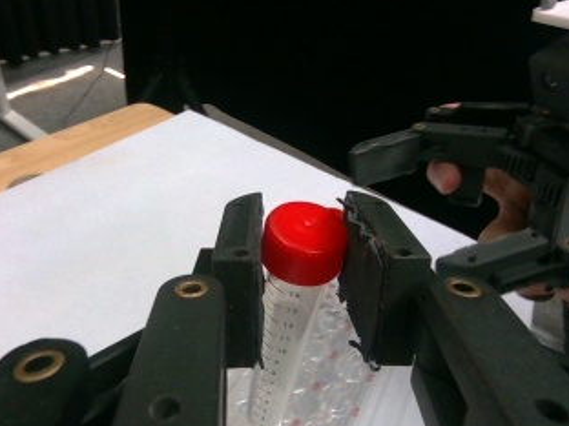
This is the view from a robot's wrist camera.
Operator: Answer this for the image: pixel <362, 297> closer to the camera than pixel <258, 97>? (yes/no)
Robot: Yes
Operator: pixel <197, 81> further than 200 centimeters from cam
(yes/no)
Robot: No
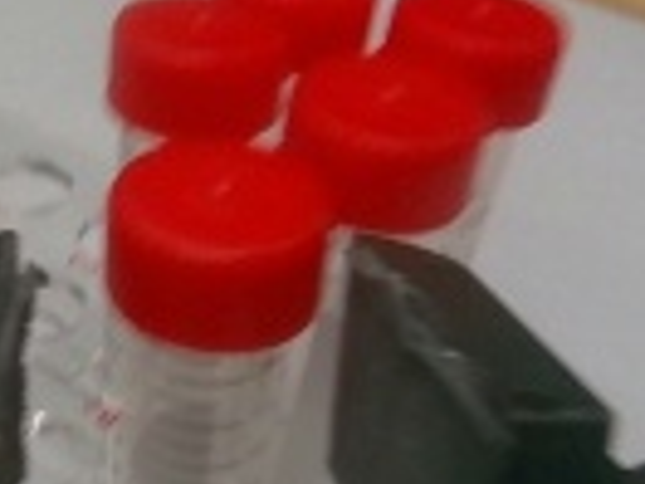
Operator: Answer this for the image: pixel <139, 442> closer to the camera than pixel <627, 437>? (yes/no)
Robot: Yes
Operator: pixel <41, 202> further than 9 centimeters from cam
(yes/no)
Robot: Yes
